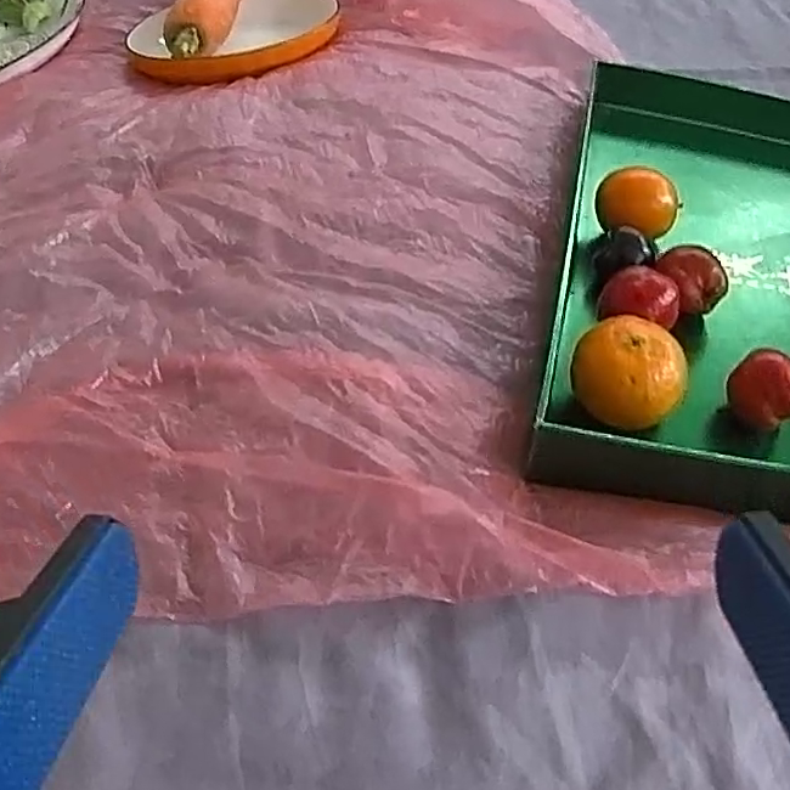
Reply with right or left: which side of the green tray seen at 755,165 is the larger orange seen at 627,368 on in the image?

left

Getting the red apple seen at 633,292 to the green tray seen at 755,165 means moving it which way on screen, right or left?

right

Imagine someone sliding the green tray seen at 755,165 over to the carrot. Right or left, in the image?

left

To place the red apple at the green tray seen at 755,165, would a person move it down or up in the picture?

up

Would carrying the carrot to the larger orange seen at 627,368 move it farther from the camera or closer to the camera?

closer

